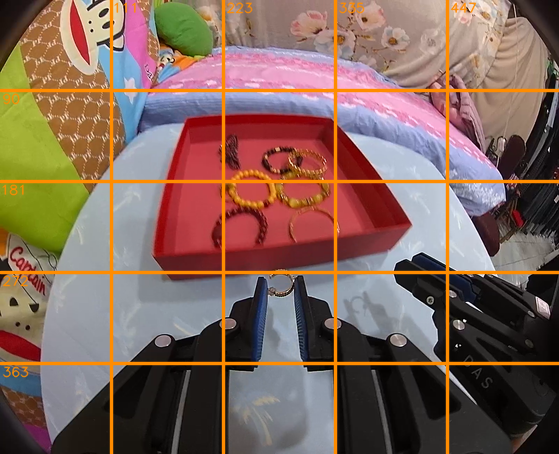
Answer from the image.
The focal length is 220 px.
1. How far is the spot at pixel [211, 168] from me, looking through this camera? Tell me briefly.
Somewhere near 27.9 centimeters.
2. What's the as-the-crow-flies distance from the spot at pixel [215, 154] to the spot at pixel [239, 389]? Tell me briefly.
Approximately 29.5 centimeters.
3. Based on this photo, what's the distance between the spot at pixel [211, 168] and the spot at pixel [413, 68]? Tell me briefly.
approx 126.2 centimeters
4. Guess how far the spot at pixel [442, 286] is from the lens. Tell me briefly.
I'd estimate 9.7 centimeters.
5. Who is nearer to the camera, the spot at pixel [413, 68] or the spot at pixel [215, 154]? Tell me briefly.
The spot at pixel [215, 154] is nearer the lens.
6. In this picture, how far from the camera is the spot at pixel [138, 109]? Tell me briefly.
33.1 centimeters.
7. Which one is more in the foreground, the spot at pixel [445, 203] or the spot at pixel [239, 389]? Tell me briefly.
The spot at pixel [239, 389] is nearer the lens.
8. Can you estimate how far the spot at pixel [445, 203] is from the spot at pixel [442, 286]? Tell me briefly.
Straight line: 31.4 centimeters.
